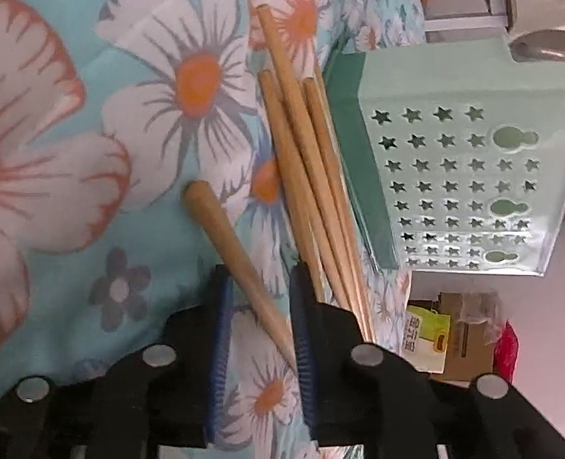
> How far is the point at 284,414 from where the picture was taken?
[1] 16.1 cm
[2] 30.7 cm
1
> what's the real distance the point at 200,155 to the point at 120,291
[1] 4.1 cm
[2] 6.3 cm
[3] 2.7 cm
1
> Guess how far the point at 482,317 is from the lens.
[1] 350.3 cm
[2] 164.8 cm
2
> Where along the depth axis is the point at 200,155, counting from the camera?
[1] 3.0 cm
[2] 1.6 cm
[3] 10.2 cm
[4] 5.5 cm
3
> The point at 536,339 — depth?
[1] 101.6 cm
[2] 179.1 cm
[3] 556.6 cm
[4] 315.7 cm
2
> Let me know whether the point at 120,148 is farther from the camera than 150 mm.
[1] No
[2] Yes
1
